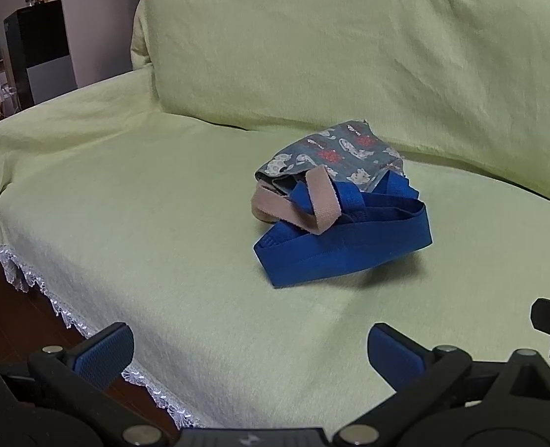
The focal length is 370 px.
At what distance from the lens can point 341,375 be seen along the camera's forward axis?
334mm

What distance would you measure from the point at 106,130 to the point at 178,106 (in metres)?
0.23

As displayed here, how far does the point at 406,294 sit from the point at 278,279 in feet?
0.50

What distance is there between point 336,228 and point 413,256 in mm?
155

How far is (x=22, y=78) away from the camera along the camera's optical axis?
77.39 inches

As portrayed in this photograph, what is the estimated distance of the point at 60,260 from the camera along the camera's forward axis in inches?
21.82

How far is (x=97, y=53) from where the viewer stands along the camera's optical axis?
2.25 m

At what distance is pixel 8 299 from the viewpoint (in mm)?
1023

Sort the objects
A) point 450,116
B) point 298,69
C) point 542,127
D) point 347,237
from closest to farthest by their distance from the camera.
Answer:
point 347,237, point 542,127, point 450,116, point 298,69

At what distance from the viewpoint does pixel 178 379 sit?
0.42m

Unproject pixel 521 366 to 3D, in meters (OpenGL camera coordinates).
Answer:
(0.067, -0.037, -0.078)

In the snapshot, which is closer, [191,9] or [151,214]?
[151,214]

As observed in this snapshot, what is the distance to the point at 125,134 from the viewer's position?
1006mm

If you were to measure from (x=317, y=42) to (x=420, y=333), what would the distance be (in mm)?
629

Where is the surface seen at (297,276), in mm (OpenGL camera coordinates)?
(26, -61, -422)

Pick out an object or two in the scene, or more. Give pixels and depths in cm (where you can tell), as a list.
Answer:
- black cabinet (38, 47): 189.1 cm
- sofa backrest (399, 57): 64.9 cm
- beige strap (315, 205): 36.2 cm
- green-covered sofa seat (152, 240): 53.7 cm
- blue shopping bag (345, 245): 38.9 cm
- grey patterned bag (330, 156)

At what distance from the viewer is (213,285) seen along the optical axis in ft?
1.47

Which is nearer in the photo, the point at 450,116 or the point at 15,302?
the point at 450,116
